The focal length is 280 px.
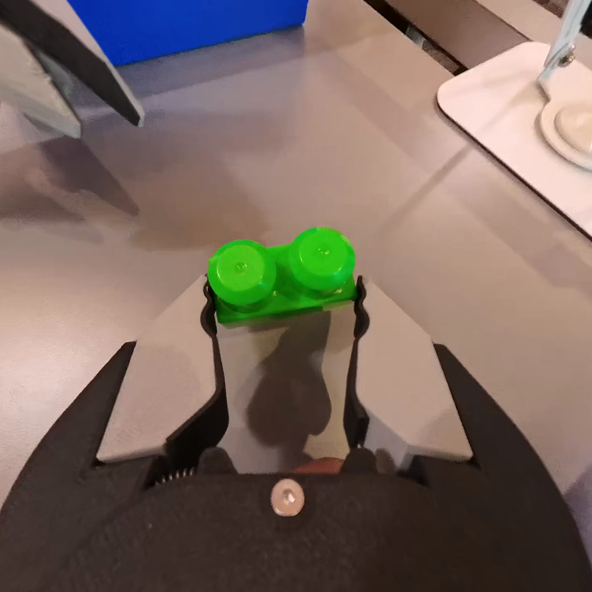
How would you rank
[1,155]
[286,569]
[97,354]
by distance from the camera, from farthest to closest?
[1,155] > [97,354] > [286,569]

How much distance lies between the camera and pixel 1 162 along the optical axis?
0.198 m

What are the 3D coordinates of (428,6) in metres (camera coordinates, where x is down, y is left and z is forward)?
(-0.311, -0.141, 0.319)

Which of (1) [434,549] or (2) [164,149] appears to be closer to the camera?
(1) [434,549]

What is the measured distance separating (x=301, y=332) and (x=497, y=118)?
0.846 ft

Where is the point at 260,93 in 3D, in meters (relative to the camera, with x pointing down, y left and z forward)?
(-0.174, 0.032, 0.248)

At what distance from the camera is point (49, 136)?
8.28 inches

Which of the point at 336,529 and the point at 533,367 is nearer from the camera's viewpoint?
the point at 336,529

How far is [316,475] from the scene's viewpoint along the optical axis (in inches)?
2.05

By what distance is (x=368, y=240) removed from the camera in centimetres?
20.2

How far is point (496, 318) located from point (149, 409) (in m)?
0.206

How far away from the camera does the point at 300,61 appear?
0.880 feet

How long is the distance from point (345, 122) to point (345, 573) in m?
0.277

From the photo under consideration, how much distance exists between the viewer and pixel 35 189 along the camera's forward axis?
192 millimetres

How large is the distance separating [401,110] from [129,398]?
29.5cm

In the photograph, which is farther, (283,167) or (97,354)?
(283,167)

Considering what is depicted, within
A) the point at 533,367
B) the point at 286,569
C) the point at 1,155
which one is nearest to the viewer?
the point at 286,569

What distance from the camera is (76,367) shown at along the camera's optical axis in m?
0.153

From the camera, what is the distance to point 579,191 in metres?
0.231

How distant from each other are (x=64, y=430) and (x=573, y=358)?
0.842 ft

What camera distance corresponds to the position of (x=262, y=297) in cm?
10.9

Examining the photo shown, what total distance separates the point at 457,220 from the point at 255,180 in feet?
0.500

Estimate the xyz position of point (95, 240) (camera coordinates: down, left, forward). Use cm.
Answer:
(-3.6, 13.2, 18.3)
